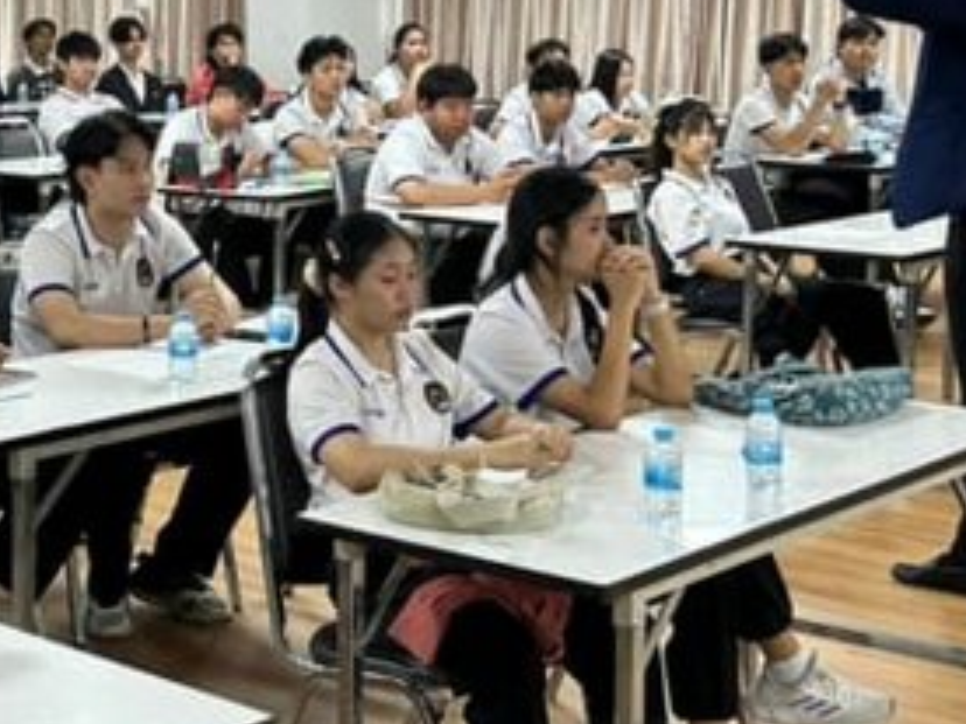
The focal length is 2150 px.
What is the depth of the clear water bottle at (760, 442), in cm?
380.7
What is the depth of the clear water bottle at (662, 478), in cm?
362.1
